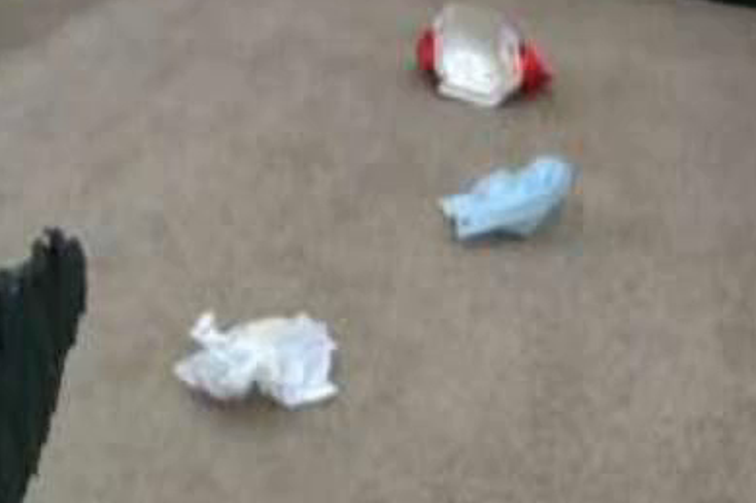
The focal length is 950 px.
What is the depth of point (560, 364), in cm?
69.4
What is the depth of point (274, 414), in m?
0.628
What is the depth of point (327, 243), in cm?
80.8
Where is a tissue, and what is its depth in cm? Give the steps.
Position in the image: (257, 362)
Endpoints: (179, 358), (335, 362)
Apparent size = sqrt((335 - 179)**2 + (362 - 358)**2) = 156 px
Physical size ~ 10.5 cm
Distance from the camera = focal length * physical size / apparent size = 950 * 10.5 / 156 = 63.9 cm
